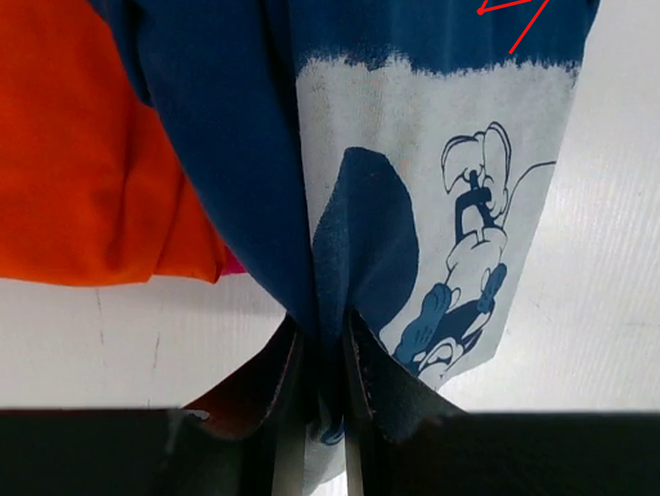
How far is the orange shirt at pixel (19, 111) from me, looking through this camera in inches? 7.8
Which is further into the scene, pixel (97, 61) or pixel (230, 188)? pixel (97, 61)
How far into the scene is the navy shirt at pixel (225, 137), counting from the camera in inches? 5.0
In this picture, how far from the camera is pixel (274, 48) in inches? 5.0
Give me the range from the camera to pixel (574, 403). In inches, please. 11.9
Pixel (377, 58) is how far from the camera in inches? 4.9
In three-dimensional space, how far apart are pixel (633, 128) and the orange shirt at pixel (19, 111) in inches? 11.0
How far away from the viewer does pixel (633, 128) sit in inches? 10.0
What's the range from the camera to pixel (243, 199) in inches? 5.0
